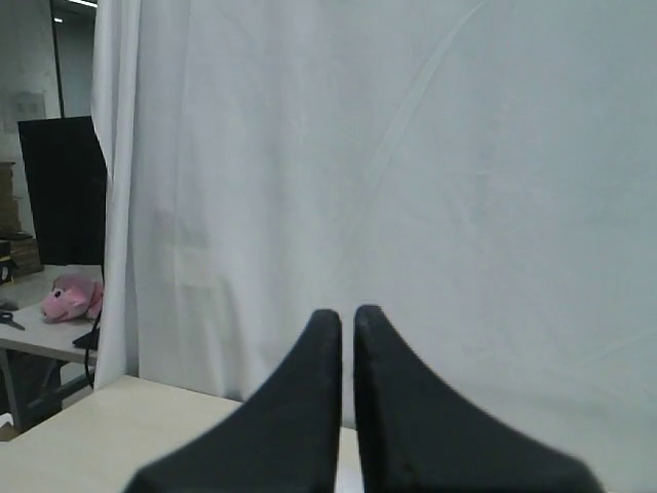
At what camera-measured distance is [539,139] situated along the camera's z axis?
68.5 cm

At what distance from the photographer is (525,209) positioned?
70.9 centimetres

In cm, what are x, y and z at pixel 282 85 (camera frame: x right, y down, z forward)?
(-7.1, -22.4, 81.3)

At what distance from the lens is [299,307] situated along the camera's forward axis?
2.881 ft

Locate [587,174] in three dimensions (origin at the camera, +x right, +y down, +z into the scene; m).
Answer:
(0.342, -0.068, 0.671)

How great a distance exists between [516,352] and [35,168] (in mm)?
1175

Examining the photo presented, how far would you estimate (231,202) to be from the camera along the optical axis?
88.8 cm

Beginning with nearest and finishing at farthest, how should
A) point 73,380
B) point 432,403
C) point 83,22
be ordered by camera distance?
point 432,403 < point 73,380 < point 83,22

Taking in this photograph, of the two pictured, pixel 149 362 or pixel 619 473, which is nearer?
pixel 619 473

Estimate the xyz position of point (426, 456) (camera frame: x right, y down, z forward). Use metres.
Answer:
(0.011, 0.026, 0.058)

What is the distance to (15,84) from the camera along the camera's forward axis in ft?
13.981

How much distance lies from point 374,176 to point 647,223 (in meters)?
0.368

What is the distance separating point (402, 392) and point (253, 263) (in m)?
0.833

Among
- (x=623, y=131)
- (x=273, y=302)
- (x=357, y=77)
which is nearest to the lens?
(x=623, y=131)

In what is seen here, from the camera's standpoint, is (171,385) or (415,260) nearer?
(415,260)

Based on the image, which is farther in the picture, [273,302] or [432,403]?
[273,302]

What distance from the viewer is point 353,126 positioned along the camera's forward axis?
30.71 inches

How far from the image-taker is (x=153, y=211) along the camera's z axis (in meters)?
0.951

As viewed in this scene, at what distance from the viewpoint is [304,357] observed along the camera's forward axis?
9.1cm

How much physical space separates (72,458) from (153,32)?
70.9 cm

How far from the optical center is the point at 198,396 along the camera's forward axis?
973 mm

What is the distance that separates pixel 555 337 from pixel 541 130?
292 mm

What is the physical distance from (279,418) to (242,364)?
2.972 feet
